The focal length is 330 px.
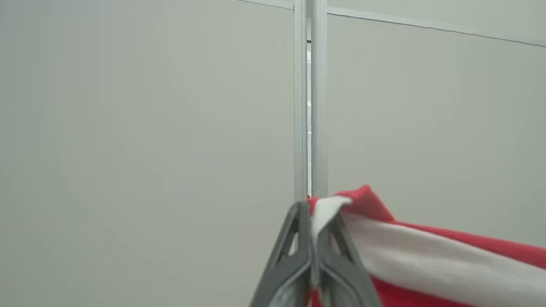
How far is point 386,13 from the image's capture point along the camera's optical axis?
27.41 inches

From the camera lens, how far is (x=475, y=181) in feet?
2.074

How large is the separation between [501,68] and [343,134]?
412 mm

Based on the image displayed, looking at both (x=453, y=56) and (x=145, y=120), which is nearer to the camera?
(x=145, y=120)

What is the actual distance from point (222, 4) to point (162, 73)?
17.5cm

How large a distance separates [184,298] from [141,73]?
395 millimetres

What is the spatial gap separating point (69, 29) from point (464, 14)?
78.1 cm

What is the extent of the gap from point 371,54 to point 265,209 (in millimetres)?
382

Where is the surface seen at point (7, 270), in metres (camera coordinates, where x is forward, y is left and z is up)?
(0.537, 0.411, -0.182)

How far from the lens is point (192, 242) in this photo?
1.878 feet

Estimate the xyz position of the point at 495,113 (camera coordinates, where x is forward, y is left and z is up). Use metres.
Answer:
(0.666, -0.485, 0.091)

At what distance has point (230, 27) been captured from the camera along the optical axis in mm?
660

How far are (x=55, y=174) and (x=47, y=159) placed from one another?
0.090 feet

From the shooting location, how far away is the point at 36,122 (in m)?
0.586

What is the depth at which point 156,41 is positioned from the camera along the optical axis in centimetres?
63.8

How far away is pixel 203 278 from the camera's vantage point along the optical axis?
563mm

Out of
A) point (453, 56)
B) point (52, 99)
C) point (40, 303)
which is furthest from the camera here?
point (453, 56)

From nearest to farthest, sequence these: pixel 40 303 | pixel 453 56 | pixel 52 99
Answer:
pixel 40 303, pixel 52 99, pixel 453 56

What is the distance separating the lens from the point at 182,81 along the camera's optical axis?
62.7 centimetres

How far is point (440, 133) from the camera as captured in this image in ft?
2.133

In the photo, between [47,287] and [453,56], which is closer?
[47,287]

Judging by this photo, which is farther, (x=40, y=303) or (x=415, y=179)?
(x=415, y=179)

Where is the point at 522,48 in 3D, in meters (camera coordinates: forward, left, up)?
(0.702, -0.575, 0.249)
